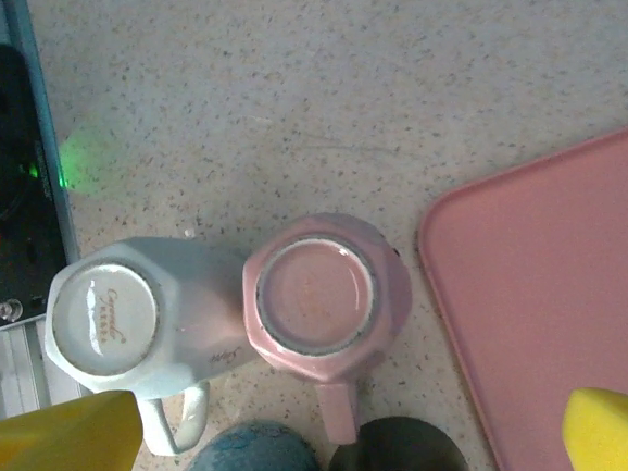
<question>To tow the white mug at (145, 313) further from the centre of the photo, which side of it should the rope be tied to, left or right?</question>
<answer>Left.</answer>
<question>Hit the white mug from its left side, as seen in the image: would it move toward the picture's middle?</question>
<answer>Yes.</answer>
